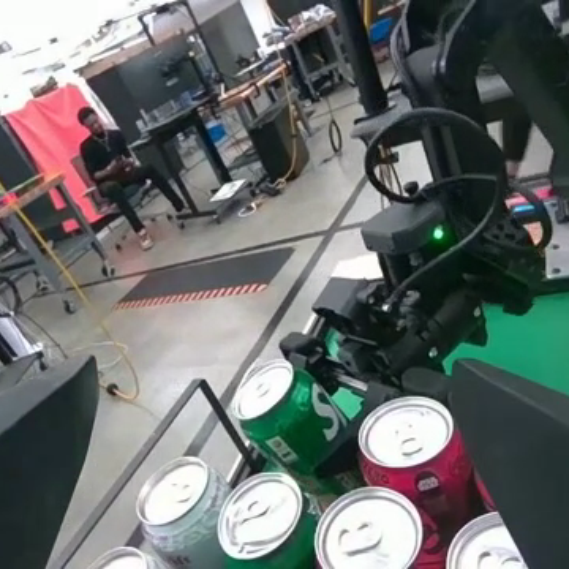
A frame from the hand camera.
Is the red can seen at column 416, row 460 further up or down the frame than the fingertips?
The red can seen at column 416, row 460 is further down in the frame.
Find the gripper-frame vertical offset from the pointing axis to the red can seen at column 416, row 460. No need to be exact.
For the arm to point straight at the red can seen at column 416, row 460, its up/down shift in the gripper's frame is 12 cm down.
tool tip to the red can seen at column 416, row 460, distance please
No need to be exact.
The fingertips are 20 cm from the red can seen at column 416, row 460.
